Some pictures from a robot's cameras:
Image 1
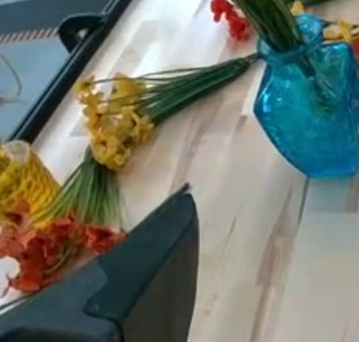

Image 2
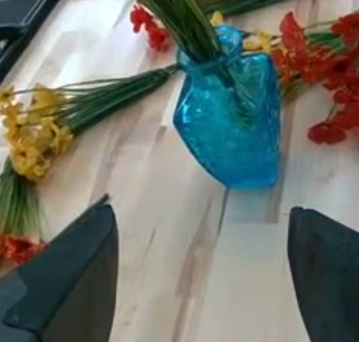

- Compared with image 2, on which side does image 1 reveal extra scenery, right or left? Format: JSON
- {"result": "left"}
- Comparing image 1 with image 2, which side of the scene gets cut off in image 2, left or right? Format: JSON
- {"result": "left"}
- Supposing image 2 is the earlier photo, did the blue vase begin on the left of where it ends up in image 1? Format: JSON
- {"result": "yes"}
